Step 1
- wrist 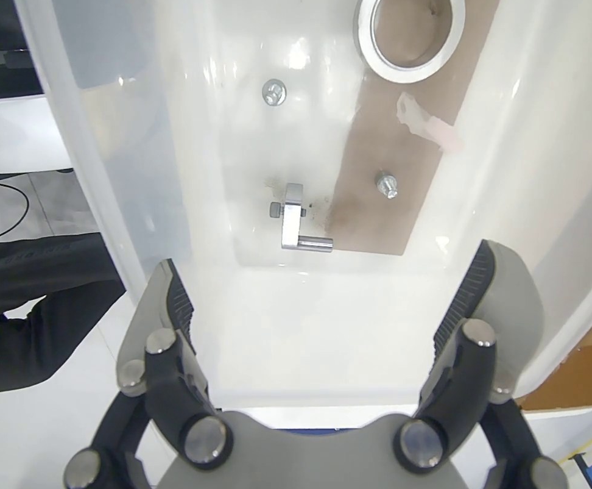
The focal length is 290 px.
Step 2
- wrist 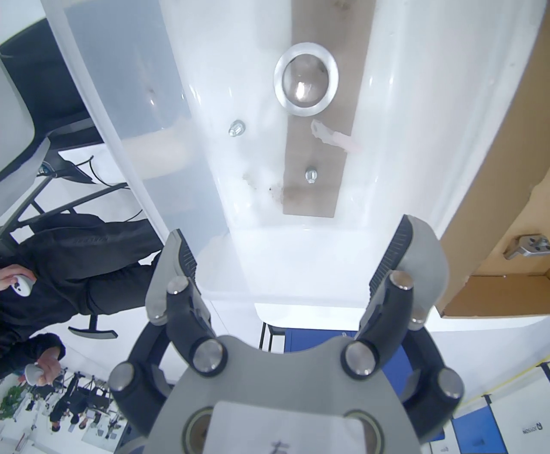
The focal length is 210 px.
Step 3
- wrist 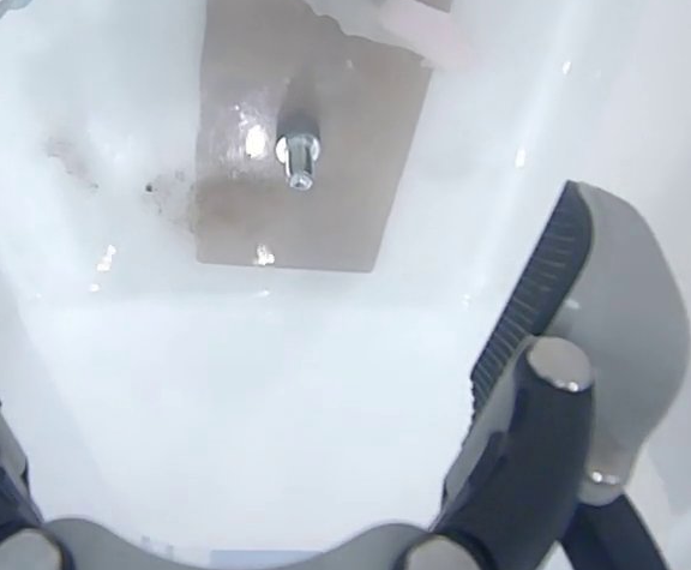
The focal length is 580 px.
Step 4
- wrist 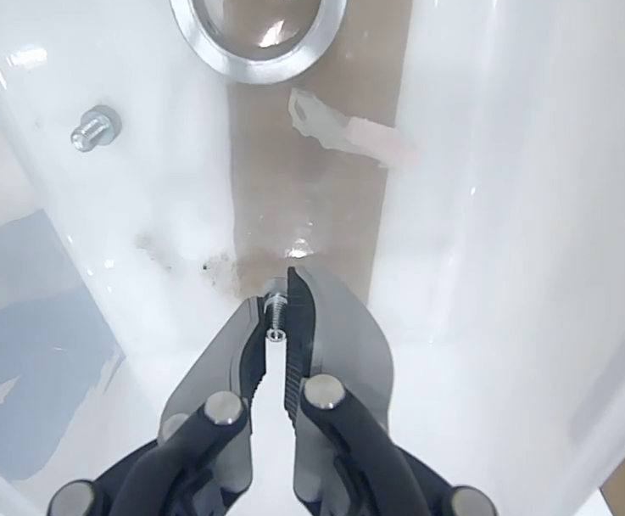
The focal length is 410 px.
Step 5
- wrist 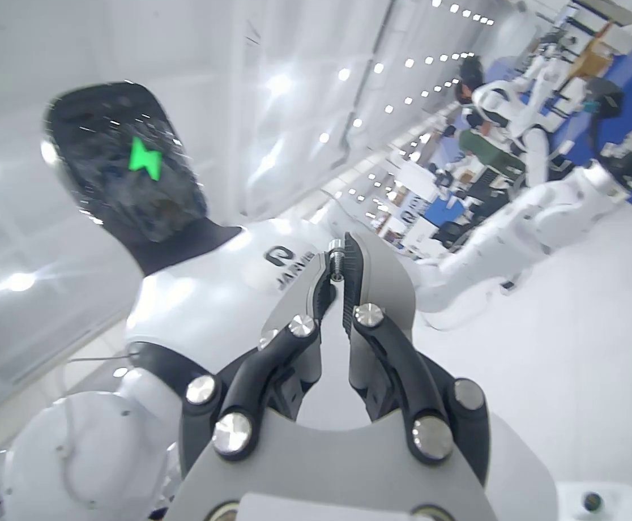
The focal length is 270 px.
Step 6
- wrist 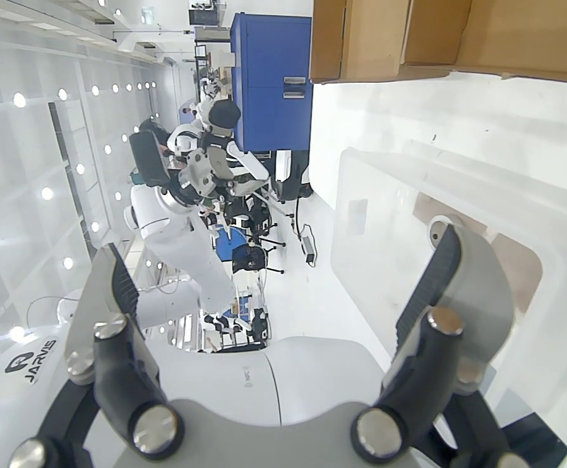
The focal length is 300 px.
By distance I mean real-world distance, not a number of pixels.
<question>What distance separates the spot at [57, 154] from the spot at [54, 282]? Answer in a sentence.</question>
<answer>That's roughly 223.8 centimeters.</answer>
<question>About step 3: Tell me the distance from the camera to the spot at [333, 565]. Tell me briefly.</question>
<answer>About 6.8 centimeters from the camera.</answer>
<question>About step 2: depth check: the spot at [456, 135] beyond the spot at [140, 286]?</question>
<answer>No</answer>
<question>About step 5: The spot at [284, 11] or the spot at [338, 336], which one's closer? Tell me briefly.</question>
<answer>Looks like the spot at [338, 336].</answer>
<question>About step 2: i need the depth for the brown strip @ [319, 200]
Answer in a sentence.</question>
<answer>I'd say 23.5 centimeters.</answer>
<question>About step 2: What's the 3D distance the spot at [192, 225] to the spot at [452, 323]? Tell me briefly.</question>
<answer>roughly 49.8 centimeters</answer>
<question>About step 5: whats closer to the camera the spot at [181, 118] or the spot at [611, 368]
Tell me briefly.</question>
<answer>The spot at [611, 368].</answer>
